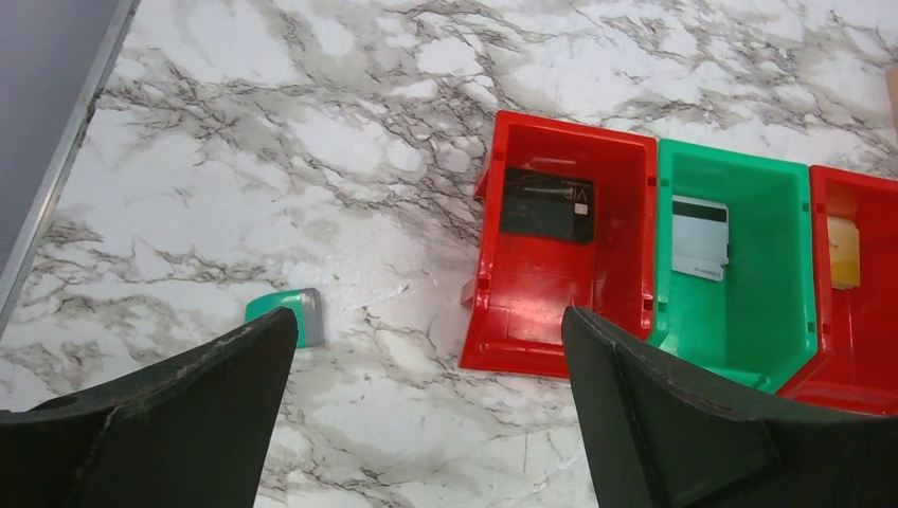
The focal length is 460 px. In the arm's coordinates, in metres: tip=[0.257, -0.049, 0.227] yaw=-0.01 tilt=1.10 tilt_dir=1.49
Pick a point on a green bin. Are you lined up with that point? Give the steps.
Green bin: at (737, 323)
Spot straight below the gripper: (406, 344)
Error right in the image ≈ 0.270 m
Error up in the image ≈ 0.017 m
Image right, in the arm's axes = (cos(yaw), sin(yaw)) = (cos(-0.01), sin(-0.01)) = (1.000, -0.010)
Image up, in the arm's axes = (-sin(yaw), cos(yaw)) = (0.010, 1.000)
Move = error right * image right + error up * image up = 0.270 * (1.000, -0.010) + 0.017 * (0.010, 1.000) = (0.270, 0.014) m
New position = tip + move = (0.257, -0.049) + (0.270, 0.014) = (0.527, -0.035) m
Distance to move = sqrt(0.270^2 + 0.014^2) = 0.270 m
Lined up (within 0.02 m)? 0.270 >= 0.02, so no
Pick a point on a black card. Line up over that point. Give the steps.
Black card: at (546, 200)
Spot straight below the gripper: (406, 344)
Error right in the image ≈ 0.115 m
Error up in the image ≈ 0.119 m
Image right, in the arm's axes = (cos(yaw), sin(yaw)) = (cos(-0.01), sin(-0.01)) = (1.000, -0.010)
Image up, in the arm's axes = (-sin(yaw), cos(yaw)) = (0.010, 1.000)
Move = error right * image right + error up * image up = 0.115 * (1.000, -0.010) + 0.119 * (0.010, 1.000) = (0.116, 0.118) m
New position = tip + move = (0.257, -0.049) + (0.116, 0.118) = (0.373, 0.069) m
Distance to move = sqrt(0.116^2 + 0.118^2) = 0.165 m
Already lined up (within 0.02 m)? 0.165 >= 0.02, so no
